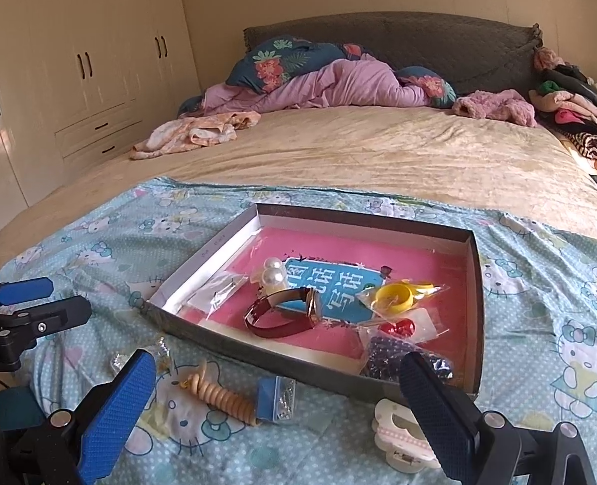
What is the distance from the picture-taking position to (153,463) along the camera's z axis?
17.4cm

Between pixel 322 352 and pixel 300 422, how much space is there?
6.5cm

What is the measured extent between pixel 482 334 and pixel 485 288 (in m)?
0.114

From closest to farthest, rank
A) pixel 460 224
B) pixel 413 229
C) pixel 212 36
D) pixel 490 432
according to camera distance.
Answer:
1. pixel 490 432
2. pixel 413 229
3. pixel 460 224
4. pixel 212 36

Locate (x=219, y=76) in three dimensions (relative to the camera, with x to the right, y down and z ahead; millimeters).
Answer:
(-715, -1591, 2532)

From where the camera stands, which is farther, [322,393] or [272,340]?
[272,340]

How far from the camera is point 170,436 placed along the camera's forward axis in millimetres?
195

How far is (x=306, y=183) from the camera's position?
0.582m

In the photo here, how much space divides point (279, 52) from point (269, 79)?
172 millimetres

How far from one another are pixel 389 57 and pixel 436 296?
1.900 m

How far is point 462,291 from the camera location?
29.4cm

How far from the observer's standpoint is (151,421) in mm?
206

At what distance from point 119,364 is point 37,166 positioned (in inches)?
83.16

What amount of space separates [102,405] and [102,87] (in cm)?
255.0

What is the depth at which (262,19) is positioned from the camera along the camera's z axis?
203.2cm

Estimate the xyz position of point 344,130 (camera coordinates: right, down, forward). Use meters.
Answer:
(0.154, -0.372, 0.962)

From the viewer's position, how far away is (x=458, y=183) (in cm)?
54.6

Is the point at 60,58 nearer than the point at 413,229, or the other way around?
the point at 413,229

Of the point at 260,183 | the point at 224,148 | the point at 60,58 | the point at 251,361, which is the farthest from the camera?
the point at 60,58

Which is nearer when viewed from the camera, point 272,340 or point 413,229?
point 272,340

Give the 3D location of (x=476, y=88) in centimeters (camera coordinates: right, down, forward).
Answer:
(109.6, -96.1, 147.1)

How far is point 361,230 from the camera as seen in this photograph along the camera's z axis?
39.0 cm

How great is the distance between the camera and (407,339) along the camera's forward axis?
0.236 m
